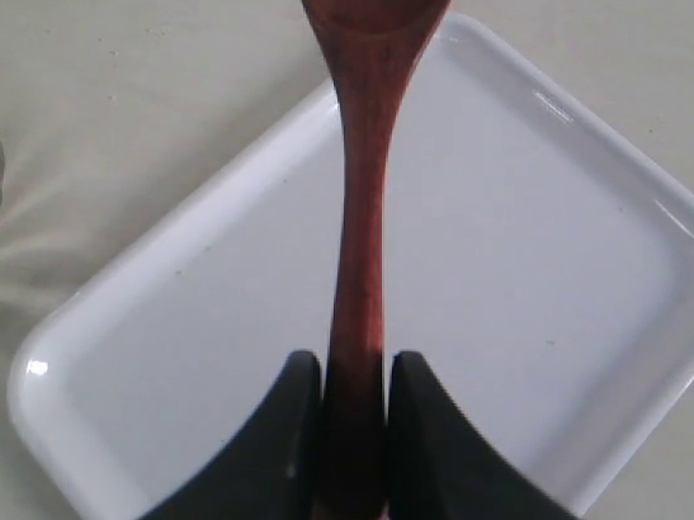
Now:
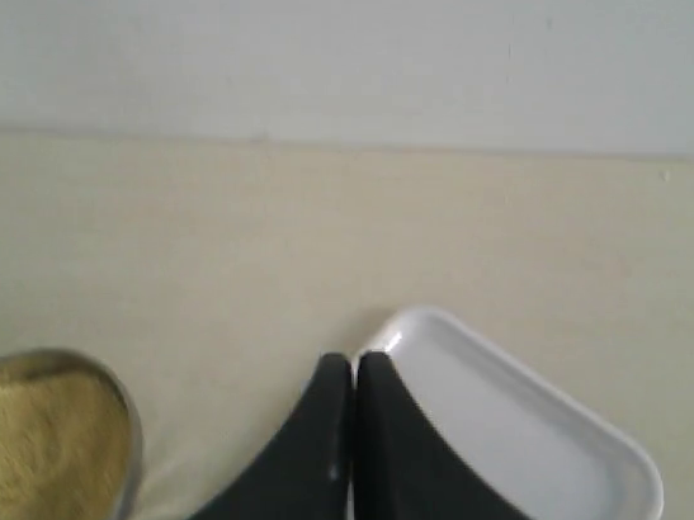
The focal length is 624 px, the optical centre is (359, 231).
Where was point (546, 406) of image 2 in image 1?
[606, 167]
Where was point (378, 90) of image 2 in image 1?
out of view
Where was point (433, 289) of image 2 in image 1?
out of view
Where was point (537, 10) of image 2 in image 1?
out of view
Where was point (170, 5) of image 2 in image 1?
out of view
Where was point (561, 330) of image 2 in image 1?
[646, 64]
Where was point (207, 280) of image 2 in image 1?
out of view
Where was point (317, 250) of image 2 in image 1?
out of view
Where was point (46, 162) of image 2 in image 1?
out of view
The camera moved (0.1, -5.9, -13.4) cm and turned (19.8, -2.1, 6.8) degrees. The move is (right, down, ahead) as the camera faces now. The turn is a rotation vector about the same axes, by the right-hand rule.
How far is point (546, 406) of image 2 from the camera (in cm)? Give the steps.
In image 1: (606, 167)
Lens distortion: small
Without the rotation = (606, 167) rotated by (-19.8, 2.1, -6.8) degrees = (641, 354)
Parallax in x = 641 - 546 = 95 px
Pixels from centre = 641 - 359 = 282 px
Depth = (focal length · move right - pixels from centre · move ahead) / parallax = (624 · 0.1 - 282 · (-13.4)) / 95 = (62.4 - (-3778.8)) / 95 = 3841.2 / 95 = 40.4 cm
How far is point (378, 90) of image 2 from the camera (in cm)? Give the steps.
In image 1: out of view, so can't triangulate
Depth ≈ 50.4 cm
